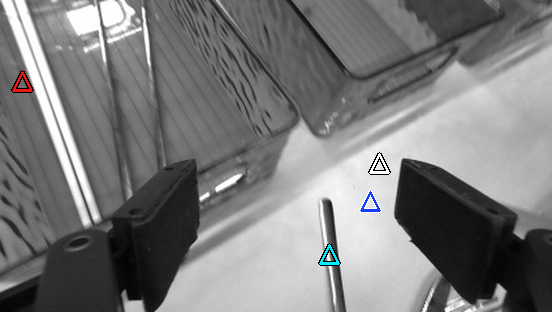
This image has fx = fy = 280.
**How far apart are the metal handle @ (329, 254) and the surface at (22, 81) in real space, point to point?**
~264 mm

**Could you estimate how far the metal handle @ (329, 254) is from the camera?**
Estimated at 196 mm.

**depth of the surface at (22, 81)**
That's 215 mm.

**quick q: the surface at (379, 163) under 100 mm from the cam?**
No

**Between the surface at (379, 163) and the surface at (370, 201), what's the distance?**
The distance is about 36 mm.

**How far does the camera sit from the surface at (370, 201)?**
Close to 216 mm.

